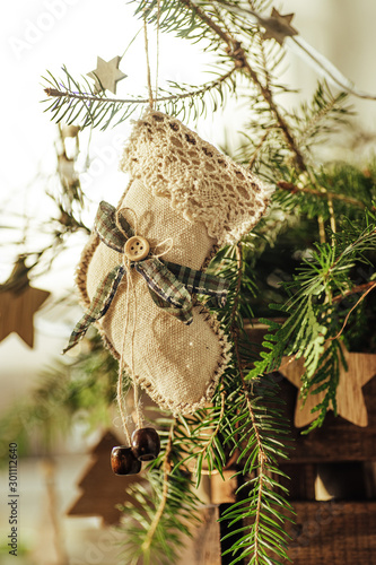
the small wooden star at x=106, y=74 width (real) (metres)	0.019
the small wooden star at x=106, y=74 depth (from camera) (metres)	0.374
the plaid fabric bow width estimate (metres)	0.059
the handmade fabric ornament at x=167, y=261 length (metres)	0.131
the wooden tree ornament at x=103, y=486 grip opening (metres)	0.048
